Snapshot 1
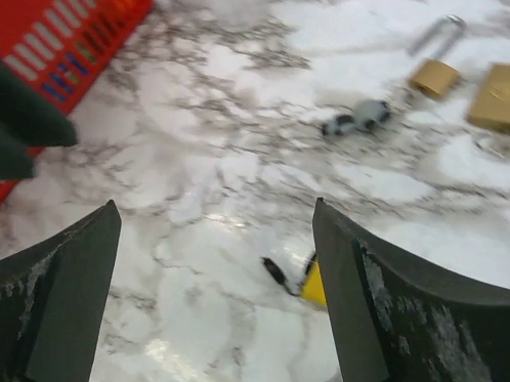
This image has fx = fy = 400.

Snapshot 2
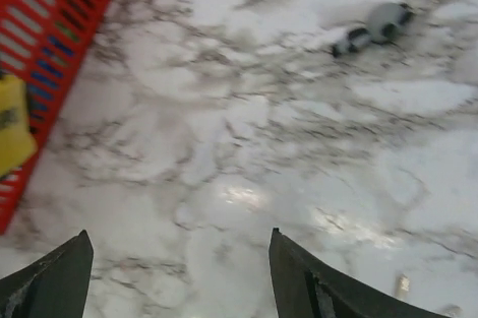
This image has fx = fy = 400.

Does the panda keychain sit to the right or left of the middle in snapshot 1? Right
